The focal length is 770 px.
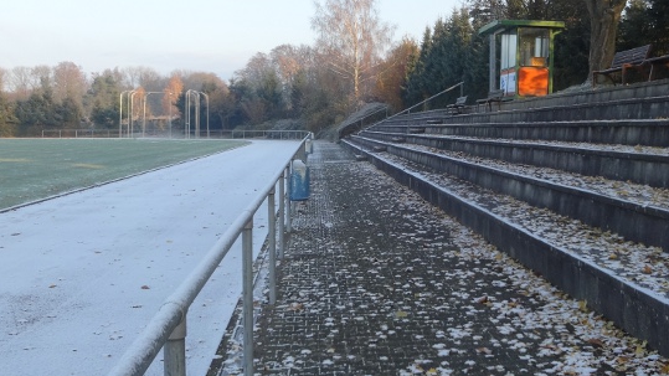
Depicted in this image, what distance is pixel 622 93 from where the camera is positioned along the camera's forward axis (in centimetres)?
1272

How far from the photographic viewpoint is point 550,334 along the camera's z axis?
548 cm

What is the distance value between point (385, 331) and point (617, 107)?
298 inches

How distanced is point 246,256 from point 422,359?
1.35m

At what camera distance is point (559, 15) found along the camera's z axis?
105ft

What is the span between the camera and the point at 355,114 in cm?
6107

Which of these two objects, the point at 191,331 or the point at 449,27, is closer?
the point at 191,331

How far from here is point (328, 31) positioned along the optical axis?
66302 mm

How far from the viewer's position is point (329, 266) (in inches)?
333

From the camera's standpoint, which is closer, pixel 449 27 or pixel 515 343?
pixel 515 343

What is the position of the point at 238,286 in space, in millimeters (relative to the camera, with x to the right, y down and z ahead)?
(-961, 993, 7829)

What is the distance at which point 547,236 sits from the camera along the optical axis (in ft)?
24.2

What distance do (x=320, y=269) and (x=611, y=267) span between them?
3.41 meters

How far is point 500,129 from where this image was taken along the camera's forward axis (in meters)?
17.0

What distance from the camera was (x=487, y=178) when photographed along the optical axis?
12339 millimetres

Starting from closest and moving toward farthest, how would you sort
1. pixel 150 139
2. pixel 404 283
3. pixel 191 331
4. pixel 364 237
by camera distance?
pixel 191 331 → pixel 404 283 → pixel 364 237 → pixel 150 139

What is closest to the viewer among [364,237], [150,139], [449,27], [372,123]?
[364,237]

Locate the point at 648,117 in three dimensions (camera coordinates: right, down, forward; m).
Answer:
(4.41, -0.99, 10.66)

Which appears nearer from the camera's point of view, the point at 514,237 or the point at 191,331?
the point at 191,331

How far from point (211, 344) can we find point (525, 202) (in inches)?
221

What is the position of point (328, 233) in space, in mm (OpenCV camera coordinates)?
(-83, 647, 10832)

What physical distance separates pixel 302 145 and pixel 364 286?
363 inches

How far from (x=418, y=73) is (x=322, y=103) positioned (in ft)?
79.2
